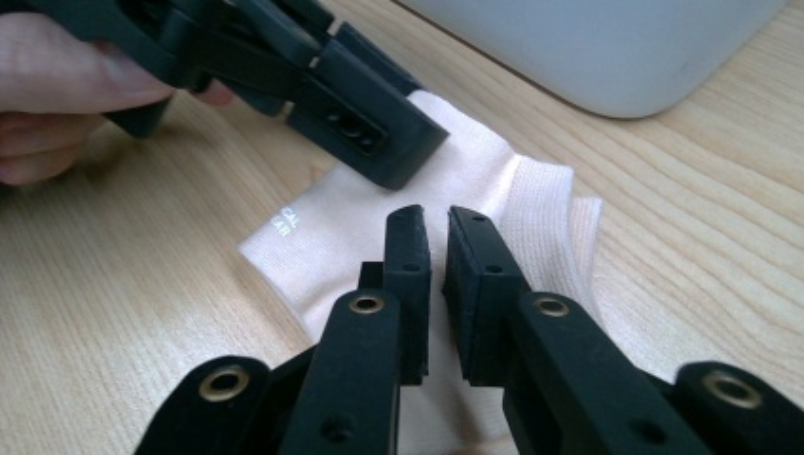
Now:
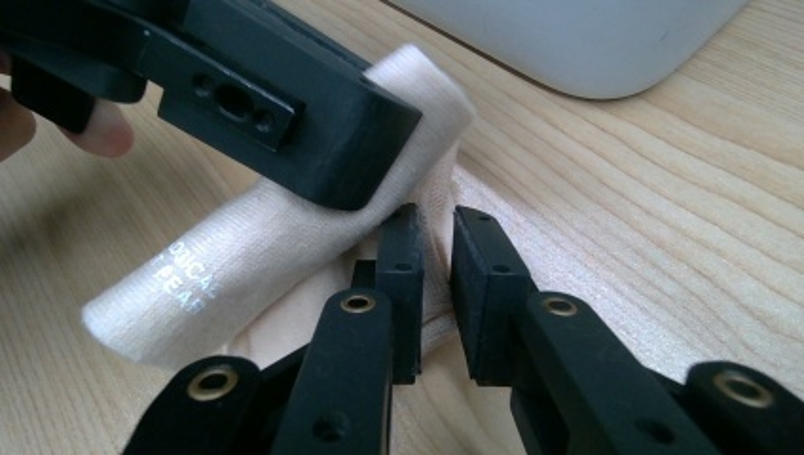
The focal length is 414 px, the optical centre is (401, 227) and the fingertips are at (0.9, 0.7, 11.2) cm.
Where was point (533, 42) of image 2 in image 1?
[564, 64]
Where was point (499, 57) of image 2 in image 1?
[529, 75]
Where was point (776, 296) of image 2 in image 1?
[772, 293]
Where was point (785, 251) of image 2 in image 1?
[779, 256]
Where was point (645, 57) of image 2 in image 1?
[664, 84]
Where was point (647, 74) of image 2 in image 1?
[661, 99]
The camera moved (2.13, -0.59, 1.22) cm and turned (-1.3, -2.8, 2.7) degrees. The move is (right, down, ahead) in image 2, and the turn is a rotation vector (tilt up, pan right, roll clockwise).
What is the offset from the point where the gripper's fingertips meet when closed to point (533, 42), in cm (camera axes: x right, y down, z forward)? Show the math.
Same point in image 1: (564, 64)
Lens distortion: small
Without the rotation = (564, 64) rotated by (1.3, 2.8, -2.7) degrees = (581, 41)
Parallax in x = 581 − 533 = 48 px
Pixels from centre = 581 − 401 = 180 px
Depth = (focal length × move right − pixels from centre × move ahead) ÷ parallax = (414 × 2.13 − 180 × 1.22) ÷ 48 = (881.82 − 219.6) ÷ 48 = 662.22 ÷ 48 = 13.8 cm
Right of the camera = (x − centre x) × depth ÷ focal length = (533 − 401) × 13.8 ÷ 414 = 4.4 cm
Down from the camera = (y − centre y) × depth ÷ focal length = (42 − 227) × 13.8 ÷ 414 = -6.2 cm
From the fingertips = (right, down, depth) − fingertips = (4.4, -6.2, 13.8) − (0.9, 0.7, 11.2) = (3.5, -6.9, 2.6) cm
Is that point where the fingertips would close? no
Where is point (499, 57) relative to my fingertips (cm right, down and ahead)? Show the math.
Same point in image 1: (529, 75)
Lens distortion: small
Without the rotation = (529, 75) rotated by (1.3, 2.8, -2.7) degrees = (545, 55)
Parallax in x = 545 − 499 = 46 px
Pixels from centre = 545 − 401 = 144 px
Depth = (focal length × move right − pixels from centre × move ahead) ÷ parallax = (414 × 2.13 − 144 × 1.22) ÷ 46 = (881.82 − 175.68) ÷ 46 = 706.14 ÷ 46 = 15.4 cm
Right of the camera = (x − centre x) × depth ÷ focal length = (499 − 401) × 15.4 ÷ 414 = 3.6 cm
Down from the camera = (y − centre y) × depth ÷ focal length = (57 − 227) × 15.4 ÷ 414 = -6.3 cm
From the fingertips = (right, down, depth) − fingertips = (3.6, -6.3, 15.4) − (0.9, 0.7, 11.2) = (2.7, -7.0, 4.2) cm
Is that point where the fingertips would close? no
